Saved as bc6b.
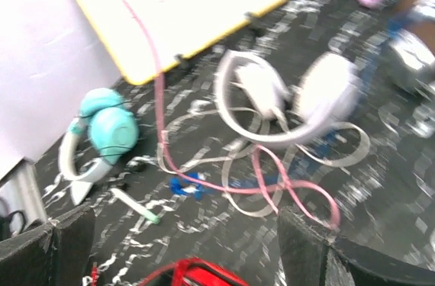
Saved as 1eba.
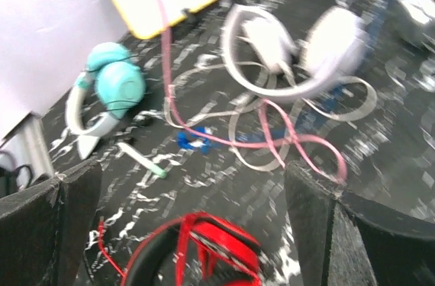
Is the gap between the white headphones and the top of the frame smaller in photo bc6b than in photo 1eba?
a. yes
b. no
b

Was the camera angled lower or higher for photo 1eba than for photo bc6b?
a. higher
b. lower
b

